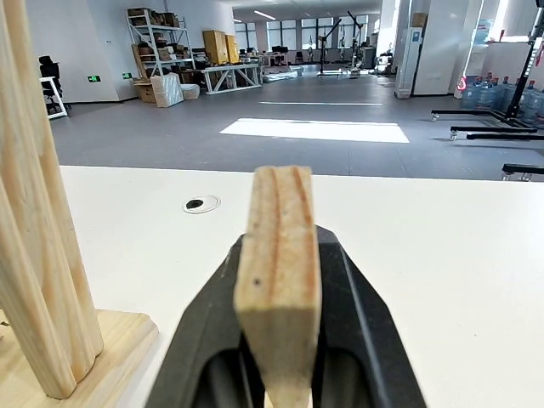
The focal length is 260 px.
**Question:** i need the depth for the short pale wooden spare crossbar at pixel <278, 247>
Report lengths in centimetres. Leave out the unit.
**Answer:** 6.4

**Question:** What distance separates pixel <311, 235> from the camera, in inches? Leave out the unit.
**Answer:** 2.6

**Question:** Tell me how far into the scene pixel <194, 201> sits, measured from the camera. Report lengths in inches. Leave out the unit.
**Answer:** 17.0

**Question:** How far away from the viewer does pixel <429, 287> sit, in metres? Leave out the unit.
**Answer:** 0.263

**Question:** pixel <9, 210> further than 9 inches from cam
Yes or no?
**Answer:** No.

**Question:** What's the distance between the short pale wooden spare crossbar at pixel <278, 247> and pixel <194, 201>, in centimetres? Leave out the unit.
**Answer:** 39.9

